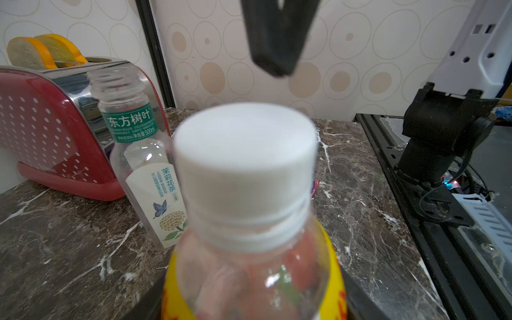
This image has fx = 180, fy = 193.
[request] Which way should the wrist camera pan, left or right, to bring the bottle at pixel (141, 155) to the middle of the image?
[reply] Left
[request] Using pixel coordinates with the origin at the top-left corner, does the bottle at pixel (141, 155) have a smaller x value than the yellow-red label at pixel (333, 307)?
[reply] Yes
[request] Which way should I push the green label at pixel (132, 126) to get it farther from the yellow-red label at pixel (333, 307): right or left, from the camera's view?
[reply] Left
